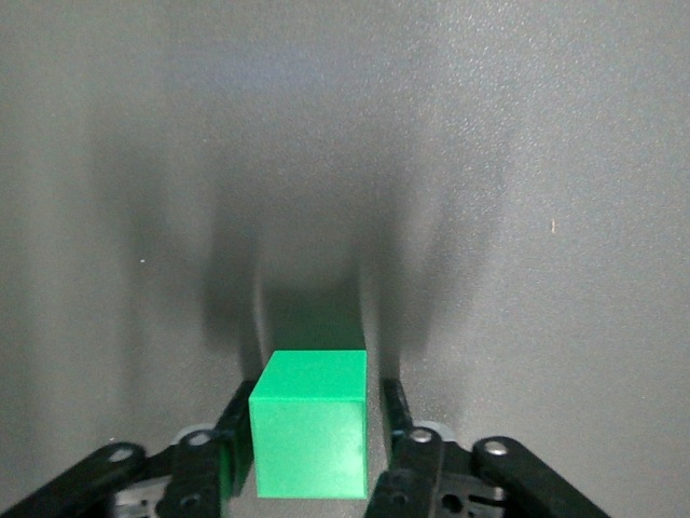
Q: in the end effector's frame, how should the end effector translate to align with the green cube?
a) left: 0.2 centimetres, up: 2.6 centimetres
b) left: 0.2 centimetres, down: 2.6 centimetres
a) left: 0.2 centimetres, up: 2.6 centimetres
